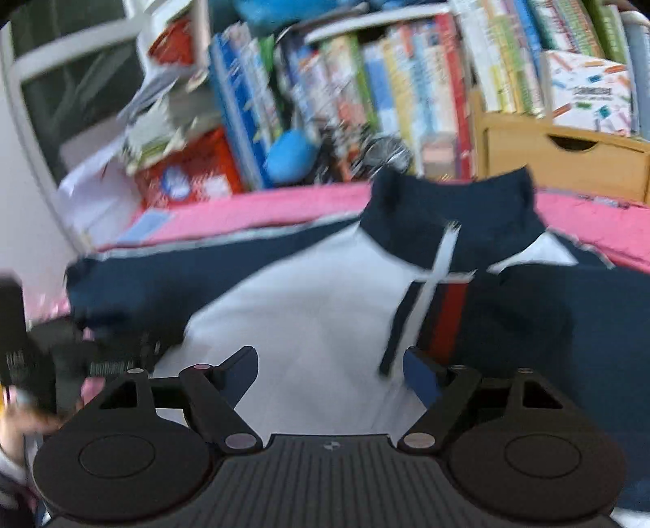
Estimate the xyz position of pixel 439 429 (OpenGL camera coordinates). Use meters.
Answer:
(0.024, -0.033, -0.059)

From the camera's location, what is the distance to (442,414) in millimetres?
65

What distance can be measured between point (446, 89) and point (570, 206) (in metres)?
0.20

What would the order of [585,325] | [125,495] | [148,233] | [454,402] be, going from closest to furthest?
[125,495] → [454,402] → [585,325] → [148,233]

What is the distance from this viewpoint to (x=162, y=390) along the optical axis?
0.07m

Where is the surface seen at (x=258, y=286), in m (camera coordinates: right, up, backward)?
(-0.065, -0.006, -0.266)

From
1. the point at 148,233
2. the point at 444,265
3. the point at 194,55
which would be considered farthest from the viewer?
the point at 148,233

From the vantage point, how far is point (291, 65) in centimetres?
34.6

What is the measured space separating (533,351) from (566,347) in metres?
0.02

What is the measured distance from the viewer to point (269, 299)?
0.813ft

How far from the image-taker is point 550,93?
0.736ft

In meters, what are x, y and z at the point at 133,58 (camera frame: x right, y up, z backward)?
(-0.527, 0.590, -0.518)

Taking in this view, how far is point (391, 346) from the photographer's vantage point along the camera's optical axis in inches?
7.10

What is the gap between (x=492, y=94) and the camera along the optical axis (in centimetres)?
30.5

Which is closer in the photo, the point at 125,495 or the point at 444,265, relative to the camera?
the point at 125,495

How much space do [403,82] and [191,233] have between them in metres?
0.37

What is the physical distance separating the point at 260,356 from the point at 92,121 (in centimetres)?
72.3

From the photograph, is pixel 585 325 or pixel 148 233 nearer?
pixel 585 325

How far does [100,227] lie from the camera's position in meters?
0.54

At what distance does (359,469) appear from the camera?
0.05m

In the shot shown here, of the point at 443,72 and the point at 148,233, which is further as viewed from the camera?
the point at 148,233

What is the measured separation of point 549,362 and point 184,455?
0.538 feet

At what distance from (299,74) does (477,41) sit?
0.25 m
